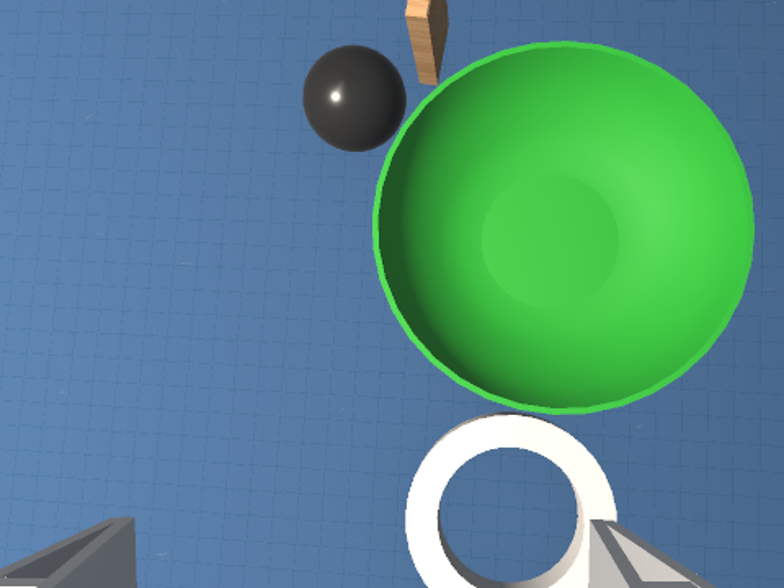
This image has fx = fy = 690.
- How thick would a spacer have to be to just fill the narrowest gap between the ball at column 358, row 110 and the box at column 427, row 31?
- Roughly 1 centimeter
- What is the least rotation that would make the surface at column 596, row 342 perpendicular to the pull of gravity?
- Roughly 37 degrees
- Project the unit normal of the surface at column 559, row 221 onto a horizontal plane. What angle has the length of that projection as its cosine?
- Roughly 90 degrees
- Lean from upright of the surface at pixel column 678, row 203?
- Roughly 48 degrees
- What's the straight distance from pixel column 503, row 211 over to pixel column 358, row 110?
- Roughly 10 centimeters
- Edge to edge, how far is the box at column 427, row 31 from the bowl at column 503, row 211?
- Roughly 2 centimeters
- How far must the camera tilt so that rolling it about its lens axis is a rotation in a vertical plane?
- Roughly 81 degrees
